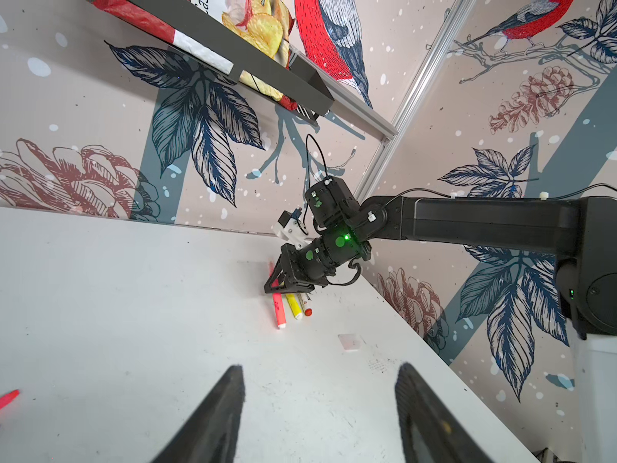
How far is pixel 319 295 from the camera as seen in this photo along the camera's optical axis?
0.627 metres

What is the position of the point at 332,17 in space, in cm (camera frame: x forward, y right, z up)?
(59.0, 5.6, 46.2)

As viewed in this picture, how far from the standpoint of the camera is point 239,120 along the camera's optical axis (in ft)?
1.981

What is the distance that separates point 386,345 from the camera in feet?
1.920

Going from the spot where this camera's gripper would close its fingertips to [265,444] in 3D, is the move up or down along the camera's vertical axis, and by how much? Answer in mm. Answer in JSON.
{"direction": "down", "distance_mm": 184}

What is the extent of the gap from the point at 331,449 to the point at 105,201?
57.0cm

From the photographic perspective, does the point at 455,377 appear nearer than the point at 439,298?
Yes

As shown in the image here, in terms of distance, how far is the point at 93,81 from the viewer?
0.441 meters

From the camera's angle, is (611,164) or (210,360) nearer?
(210,360)

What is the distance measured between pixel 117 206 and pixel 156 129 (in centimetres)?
16.9

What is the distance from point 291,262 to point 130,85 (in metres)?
0.409

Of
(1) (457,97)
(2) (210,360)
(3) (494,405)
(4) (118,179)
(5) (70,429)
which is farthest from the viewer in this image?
(1) (457,97)

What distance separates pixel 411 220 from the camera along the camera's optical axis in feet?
1.124

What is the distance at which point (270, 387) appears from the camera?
374 millimetres

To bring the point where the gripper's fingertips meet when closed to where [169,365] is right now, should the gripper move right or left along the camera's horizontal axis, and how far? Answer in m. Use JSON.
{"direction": "left", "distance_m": 0.177}

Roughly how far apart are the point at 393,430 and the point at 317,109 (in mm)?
536

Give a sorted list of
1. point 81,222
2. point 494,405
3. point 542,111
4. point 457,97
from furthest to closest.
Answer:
point 457,97 → point 494,405 → point 542,111 → point 81,222

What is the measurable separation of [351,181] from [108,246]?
0.688 metres

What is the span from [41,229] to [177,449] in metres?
0.522

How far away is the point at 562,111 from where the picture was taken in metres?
0.548

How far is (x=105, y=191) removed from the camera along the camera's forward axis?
1.724 ft

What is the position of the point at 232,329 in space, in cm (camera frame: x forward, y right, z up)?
(42.7, -12.2, -14.6)

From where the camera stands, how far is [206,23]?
34.2 cm

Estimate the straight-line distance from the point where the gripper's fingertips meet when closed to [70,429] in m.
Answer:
0.295

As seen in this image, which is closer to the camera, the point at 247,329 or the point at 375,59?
the point at 247,329

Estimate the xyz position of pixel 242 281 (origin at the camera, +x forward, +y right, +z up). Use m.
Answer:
(0.539, -0.133, -0.094)

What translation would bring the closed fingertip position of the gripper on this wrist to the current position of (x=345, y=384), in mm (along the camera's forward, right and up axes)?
(345, 60, -191)
